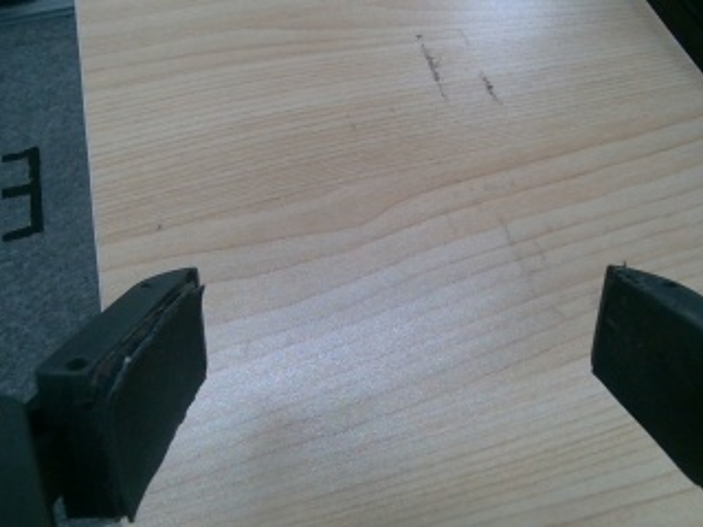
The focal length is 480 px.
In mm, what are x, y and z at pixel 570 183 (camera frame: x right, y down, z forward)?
(87, -32, 189)

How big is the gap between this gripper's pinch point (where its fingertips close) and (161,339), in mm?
55

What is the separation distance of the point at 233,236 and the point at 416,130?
0.09 m

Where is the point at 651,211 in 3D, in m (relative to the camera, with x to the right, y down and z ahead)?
(0.116, -0.020, 0.185)

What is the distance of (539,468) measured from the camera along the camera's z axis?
0.479ft

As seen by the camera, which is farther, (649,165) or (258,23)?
(258,23)

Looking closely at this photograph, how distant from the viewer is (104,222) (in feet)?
0.58

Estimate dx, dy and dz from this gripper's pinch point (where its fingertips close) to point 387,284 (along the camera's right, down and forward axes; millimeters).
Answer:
(4, 0, 56)

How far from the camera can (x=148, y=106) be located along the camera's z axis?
7.89 inches

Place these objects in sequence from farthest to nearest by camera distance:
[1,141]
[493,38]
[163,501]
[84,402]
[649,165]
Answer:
[1,141] → [493,38] → [649,165] → [163,501] → [84,402]

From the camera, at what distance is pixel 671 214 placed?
18.4 cm

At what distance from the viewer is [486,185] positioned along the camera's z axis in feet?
0.62

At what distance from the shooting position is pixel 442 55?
21.6 cm

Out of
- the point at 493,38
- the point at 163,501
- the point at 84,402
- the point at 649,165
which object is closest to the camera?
the point at 84,402

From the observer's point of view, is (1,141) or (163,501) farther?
(1,141)

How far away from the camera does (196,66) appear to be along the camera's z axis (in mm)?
210

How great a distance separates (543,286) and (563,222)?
0.094 feet

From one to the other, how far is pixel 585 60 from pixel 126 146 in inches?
8.05

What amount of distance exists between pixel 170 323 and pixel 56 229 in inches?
36.32

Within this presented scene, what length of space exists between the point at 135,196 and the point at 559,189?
16.5cm

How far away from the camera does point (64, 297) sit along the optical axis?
31.41 inches

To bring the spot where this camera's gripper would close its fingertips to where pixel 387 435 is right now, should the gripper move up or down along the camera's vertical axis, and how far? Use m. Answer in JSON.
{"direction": "down", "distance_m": 0.046}

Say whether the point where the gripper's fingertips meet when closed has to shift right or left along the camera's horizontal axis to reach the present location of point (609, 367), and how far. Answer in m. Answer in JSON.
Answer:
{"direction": "right", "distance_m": 0.042}

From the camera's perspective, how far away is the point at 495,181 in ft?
0.62

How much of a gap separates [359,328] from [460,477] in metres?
0.06

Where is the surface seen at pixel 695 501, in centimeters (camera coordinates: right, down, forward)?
(10.3, 7.2, 14.3)

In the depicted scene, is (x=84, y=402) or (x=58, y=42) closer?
(x=84, y=402)
